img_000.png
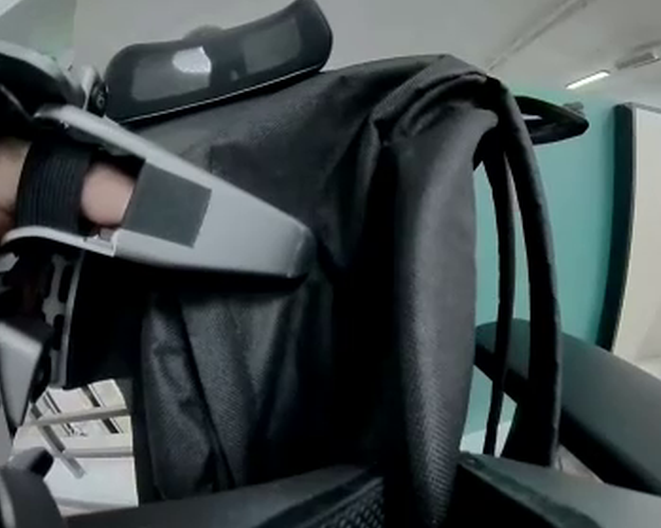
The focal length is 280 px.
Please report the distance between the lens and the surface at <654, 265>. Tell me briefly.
Maybe 42.3cm.
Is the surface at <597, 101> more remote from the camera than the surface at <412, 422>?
yes
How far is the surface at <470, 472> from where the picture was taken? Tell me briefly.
It's 6.7cm away.
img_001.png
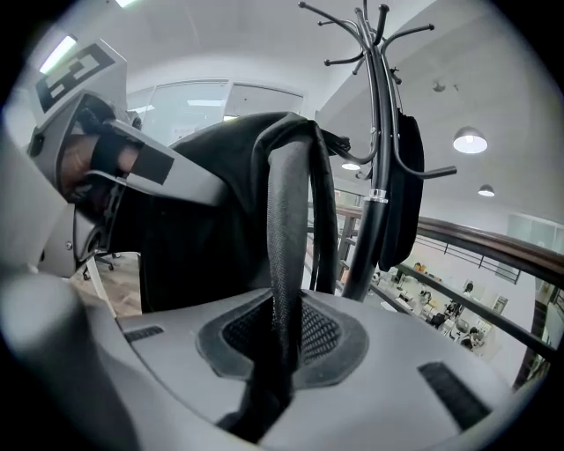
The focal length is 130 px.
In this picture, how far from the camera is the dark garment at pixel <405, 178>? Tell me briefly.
Depth: 17.5cm.
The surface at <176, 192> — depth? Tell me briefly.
It's about 7.0cm away.
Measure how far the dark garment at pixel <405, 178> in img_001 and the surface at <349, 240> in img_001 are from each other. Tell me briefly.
~77.0cm
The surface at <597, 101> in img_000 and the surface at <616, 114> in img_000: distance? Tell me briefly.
That's roughly 6.1cm.
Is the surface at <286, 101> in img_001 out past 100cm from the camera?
yes
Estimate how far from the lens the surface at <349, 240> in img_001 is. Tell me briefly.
It's 87.9cm away.
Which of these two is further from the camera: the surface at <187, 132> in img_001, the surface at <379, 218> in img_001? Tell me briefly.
I'd go with the surface at <187, 132> in img_001.
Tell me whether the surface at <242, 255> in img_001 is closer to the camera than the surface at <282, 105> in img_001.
yes
